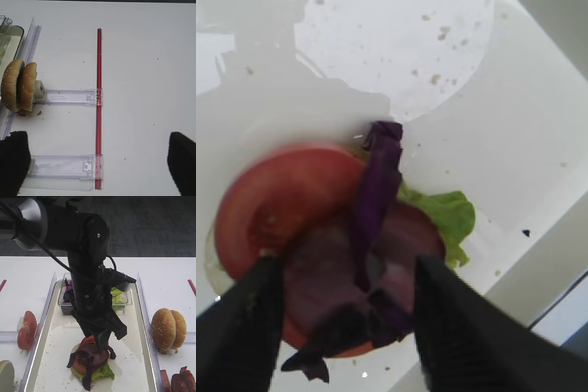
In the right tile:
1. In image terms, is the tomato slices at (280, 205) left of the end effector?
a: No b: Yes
b: Yes
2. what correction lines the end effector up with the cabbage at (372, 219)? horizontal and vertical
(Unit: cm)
Right 0.8 cm, up 1.0 cm.
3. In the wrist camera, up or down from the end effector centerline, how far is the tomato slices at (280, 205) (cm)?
Up 1.3 cm.
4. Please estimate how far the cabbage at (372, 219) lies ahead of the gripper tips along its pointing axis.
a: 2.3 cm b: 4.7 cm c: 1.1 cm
a: 2.3 cm
